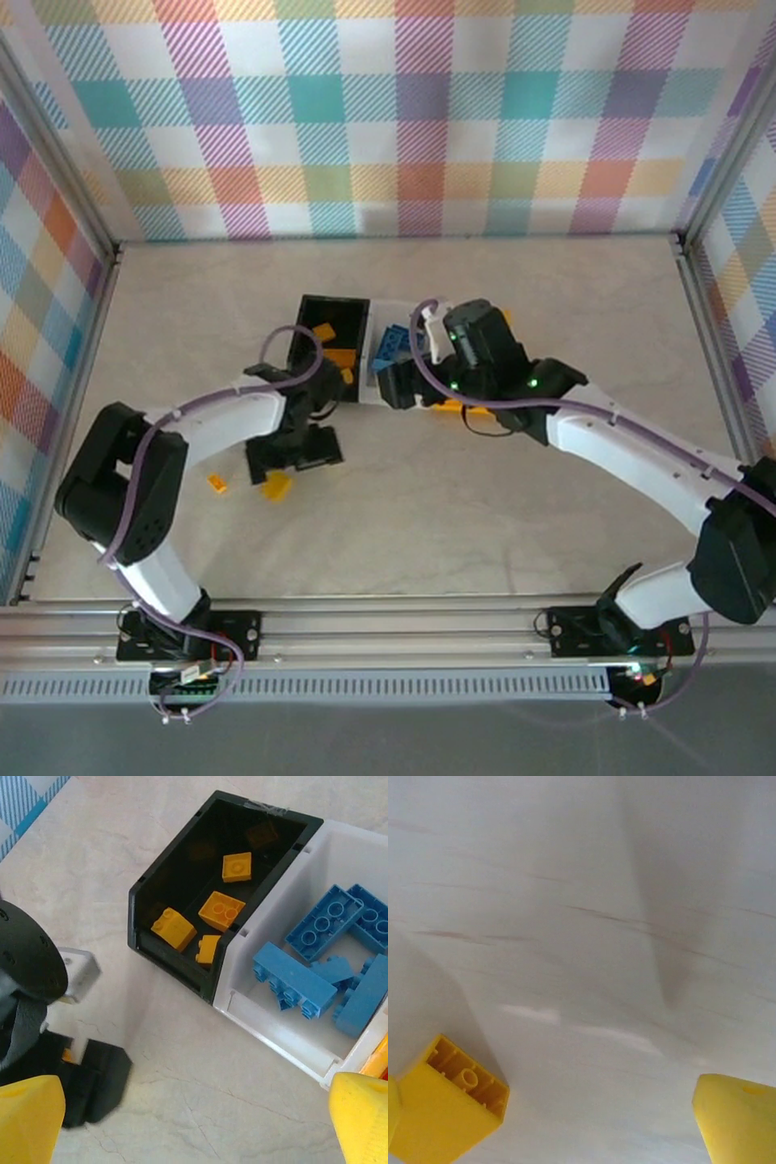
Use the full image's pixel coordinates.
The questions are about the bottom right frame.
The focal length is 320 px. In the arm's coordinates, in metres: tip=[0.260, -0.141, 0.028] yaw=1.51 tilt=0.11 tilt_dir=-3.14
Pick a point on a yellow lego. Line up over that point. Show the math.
Yellow lego: at (452, 1099)
Spot straight below the gripper: (546, 1065)
Gap right in the image ≈ -0.029 m
Gap up in the image ≈ -0.006 m
Image right, in the arm's axes = (cos(yaw), sin(yaw)) = (cos(1.51), sin(1.51)) = (0.061, 0.998)
Image up, in the arm's axes = (-sin(yaw), cos(yaw)) = (-0.998, 0.061)
Move = gap right × image right + gap up × image up = -0.029 × (0.061, 0.998) + (-0.006) × (-0.998, 0.061) = (0.004, -0.029) m
Target = tip + move = (0.260, -0.141) + (0.004, -0.029) = (0.264, -0.170) m
Length of the move = √(0.004² + (-0.029)²) = 0.029 m
Lined up before the move (within 0.02 m)? 0.029 ≥ 0.02, so no
